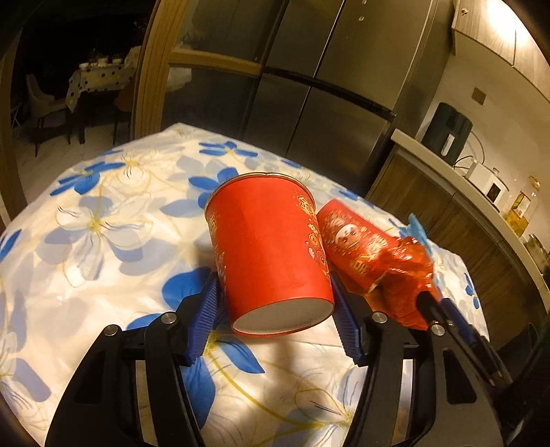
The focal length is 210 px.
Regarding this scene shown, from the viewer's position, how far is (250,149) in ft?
1.255

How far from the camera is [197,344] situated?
0.228 ft

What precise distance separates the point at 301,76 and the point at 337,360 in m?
0.984

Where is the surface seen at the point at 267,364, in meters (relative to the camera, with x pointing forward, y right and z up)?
(0.117, -0.004, -0.090)

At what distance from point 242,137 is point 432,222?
1050 mm

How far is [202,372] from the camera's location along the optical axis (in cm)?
9.7

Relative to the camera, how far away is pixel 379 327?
0.066 m

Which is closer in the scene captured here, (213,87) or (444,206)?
(444,206)

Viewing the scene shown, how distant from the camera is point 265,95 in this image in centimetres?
93.4

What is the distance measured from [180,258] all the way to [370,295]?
0.177m

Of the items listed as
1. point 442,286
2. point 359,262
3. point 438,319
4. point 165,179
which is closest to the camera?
point 438,319

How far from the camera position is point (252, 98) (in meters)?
1.004

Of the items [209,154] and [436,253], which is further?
[436,253]

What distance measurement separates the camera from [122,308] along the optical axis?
104mm

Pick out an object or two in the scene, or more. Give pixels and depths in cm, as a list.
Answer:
- red paper cup (272, 251): 9.1 cm
- flowered tablecloth (103, 220): 14.5 cm

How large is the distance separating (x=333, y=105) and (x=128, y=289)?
2.797 ft

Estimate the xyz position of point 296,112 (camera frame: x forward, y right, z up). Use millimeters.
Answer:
(843, 100, 496)

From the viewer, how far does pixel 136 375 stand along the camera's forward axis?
7.9 centimetres
